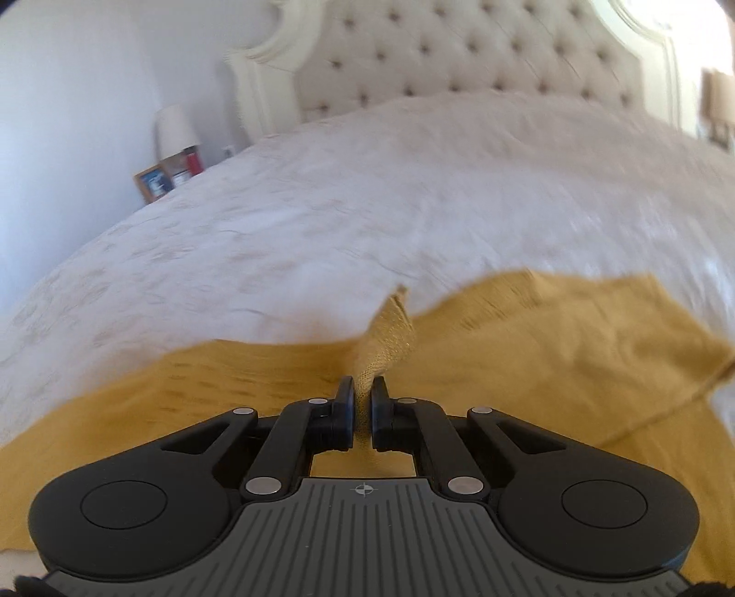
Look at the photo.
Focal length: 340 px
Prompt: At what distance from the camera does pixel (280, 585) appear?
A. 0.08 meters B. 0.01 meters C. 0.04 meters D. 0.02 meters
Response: C.

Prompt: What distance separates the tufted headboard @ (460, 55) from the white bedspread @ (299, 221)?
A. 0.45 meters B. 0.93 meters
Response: B.

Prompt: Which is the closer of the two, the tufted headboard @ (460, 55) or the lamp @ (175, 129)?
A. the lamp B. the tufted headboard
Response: B.

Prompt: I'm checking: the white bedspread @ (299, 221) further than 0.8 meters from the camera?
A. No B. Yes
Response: A.

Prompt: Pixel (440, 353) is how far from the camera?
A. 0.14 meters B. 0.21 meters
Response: B.

